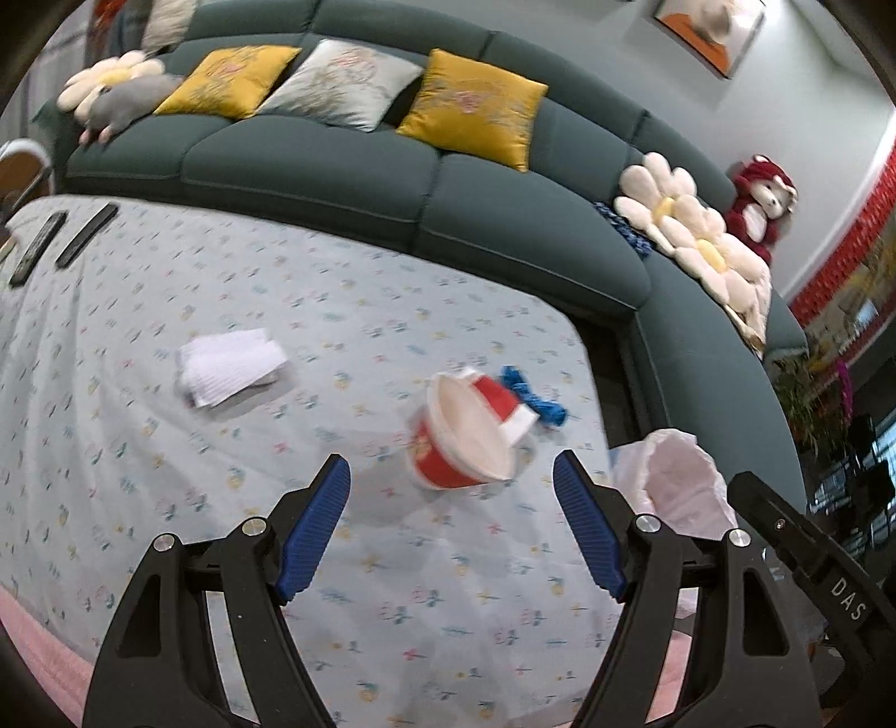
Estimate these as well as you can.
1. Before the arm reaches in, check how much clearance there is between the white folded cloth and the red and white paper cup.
roughly 5 in
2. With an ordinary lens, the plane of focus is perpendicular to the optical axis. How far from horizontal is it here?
roughly 42°
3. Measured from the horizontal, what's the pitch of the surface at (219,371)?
roughly 5°
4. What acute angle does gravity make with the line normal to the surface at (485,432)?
roughly 9°
